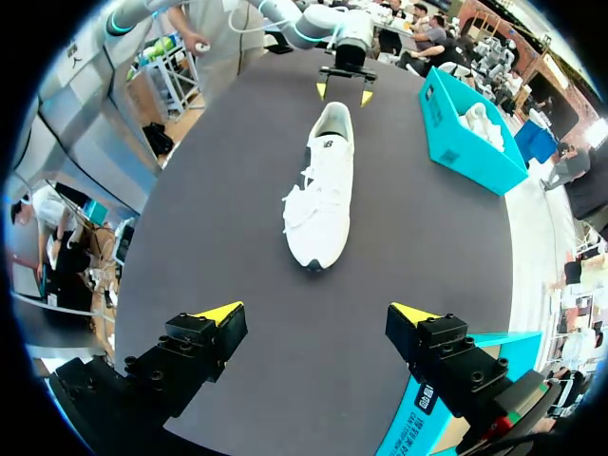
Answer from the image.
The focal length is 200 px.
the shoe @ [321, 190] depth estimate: 11 in
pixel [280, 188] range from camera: 15 in
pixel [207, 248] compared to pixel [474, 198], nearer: pixel [207, 248]
